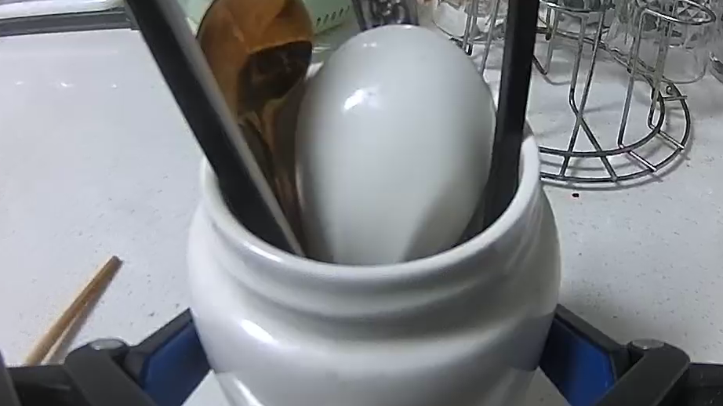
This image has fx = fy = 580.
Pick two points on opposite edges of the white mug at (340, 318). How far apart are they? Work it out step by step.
Real size ≈ 6.5 cm
Endpoints: (197, 330), (556, 300)
Size in the image = √((556 - 197)² + (330 - 300)²) = 360 px
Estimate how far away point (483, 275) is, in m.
0.086
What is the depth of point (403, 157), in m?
0.101
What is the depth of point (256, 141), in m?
0.104
